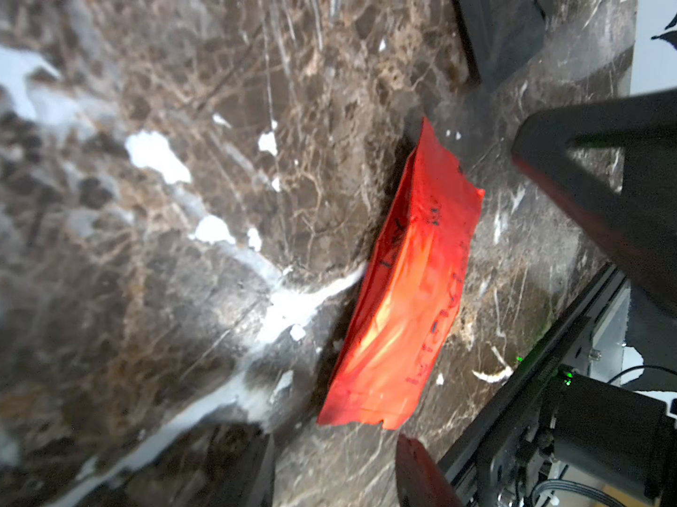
1. I'd like the real length of the red sachet, please.
Roughly 9.9 centimeters.
